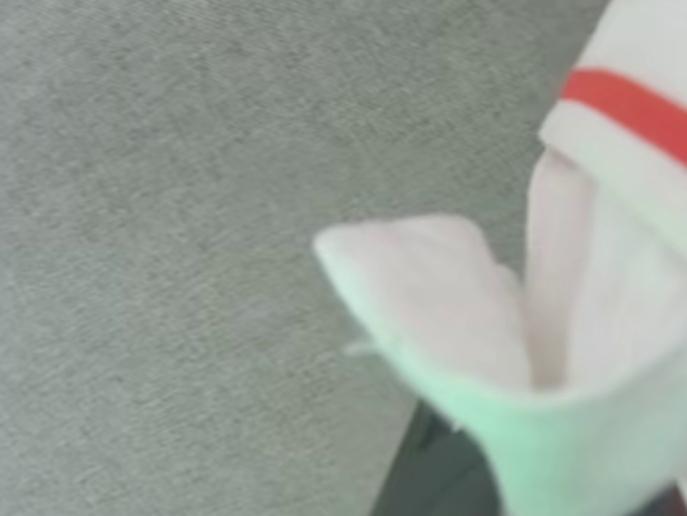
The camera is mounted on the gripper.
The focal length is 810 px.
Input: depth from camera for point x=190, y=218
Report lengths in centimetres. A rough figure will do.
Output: That's 19 centimetres.
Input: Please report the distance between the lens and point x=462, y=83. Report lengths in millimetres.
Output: The camera is 149 millimetres from point x=462, y=83.
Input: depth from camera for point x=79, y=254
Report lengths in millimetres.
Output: Maybe 211 millimetres.
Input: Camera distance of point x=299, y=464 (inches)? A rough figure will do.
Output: It's about 8 inches away.
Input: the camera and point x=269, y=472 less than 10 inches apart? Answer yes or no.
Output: Yes
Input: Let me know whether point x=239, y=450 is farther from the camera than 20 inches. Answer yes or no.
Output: No
